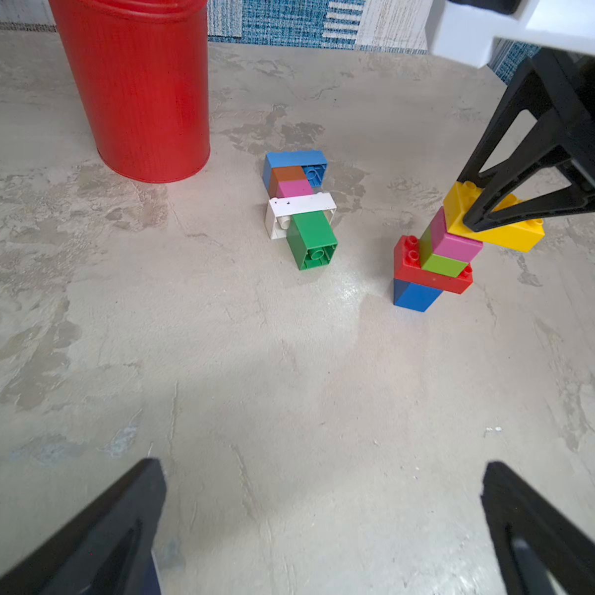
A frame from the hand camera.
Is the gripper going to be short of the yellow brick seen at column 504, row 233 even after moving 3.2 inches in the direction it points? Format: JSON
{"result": true}
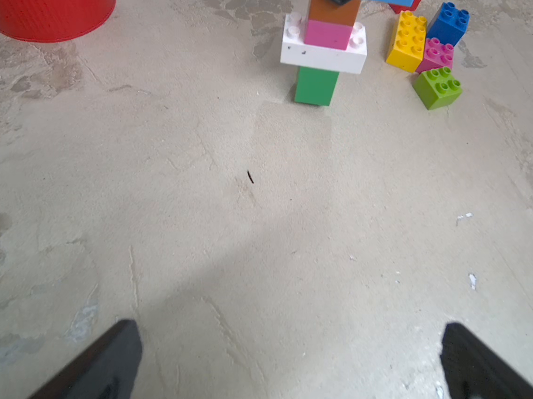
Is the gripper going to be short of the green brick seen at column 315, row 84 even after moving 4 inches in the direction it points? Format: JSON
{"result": true}
